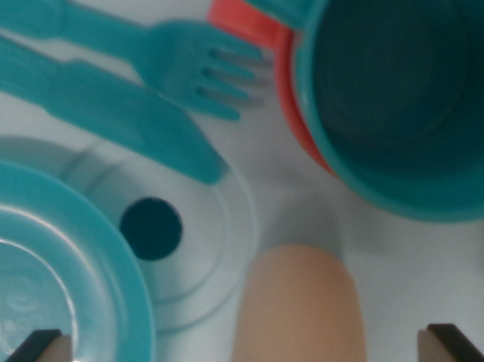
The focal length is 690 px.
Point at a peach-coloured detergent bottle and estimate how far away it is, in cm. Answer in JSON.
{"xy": [301, 320], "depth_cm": 14.0}
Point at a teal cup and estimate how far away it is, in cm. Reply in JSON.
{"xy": [450, 58], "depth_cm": 16.9}
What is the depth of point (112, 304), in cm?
19.0
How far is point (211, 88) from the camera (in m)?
0.190
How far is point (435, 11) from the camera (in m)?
0.168
